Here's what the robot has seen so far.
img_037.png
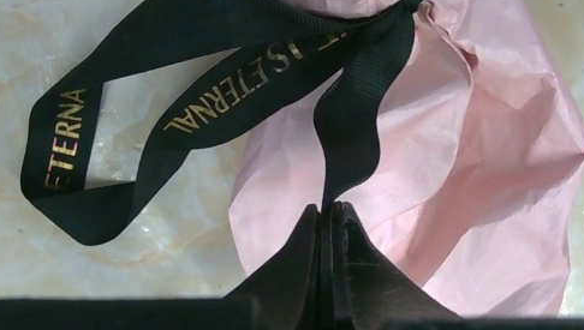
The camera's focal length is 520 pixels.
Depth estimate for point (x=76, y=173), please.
23.0 cm.
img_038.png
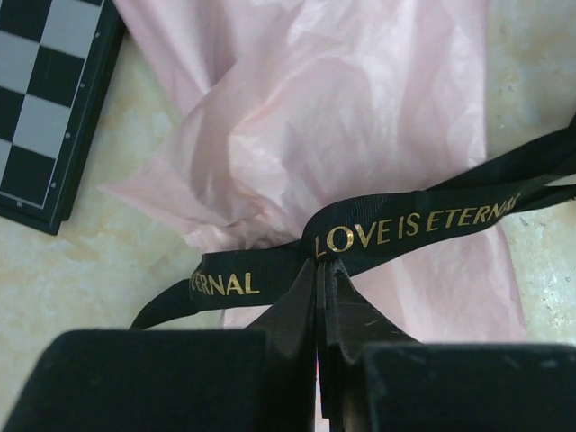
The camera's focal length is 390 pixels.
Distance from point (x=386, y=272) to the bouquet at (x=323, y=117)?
8.8 cm.
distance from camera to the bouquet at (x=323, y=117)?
18.2 cm.
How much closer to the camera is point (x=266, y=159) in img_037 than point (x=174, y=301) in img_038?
9.6 cm.
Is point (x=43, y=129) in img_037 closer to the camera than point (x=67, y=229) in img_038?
Yes.
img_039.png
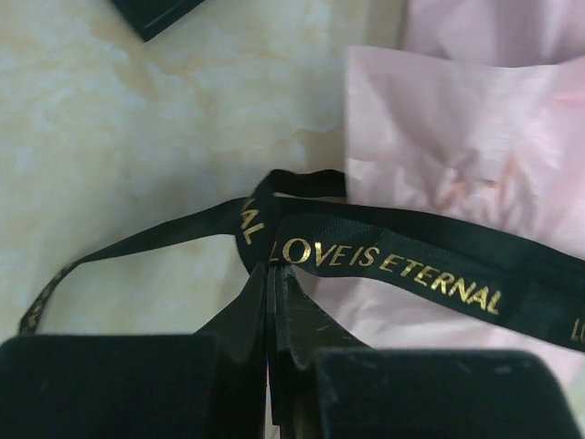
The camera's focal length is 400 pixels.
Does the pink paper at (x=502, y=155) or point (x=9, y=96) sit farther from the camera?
Point (x=9, y=96).
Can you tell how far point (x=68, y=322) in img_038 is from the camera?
30.5 cm.
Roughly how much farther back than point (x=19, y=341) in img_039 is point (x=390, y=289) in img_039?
14.6 cm.
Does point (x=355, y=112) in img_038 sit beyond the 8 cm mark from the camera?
Yes.
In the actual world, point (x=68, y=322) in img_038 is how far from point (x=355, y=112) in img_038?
26.4 cm.
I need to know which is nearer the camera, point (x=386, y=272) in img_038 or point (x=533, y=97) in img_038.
Point (x=386, y=272) in img_038.
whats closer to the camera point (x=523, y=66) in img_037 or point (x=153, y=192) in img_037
Point (x=523, y=66) in img_037.
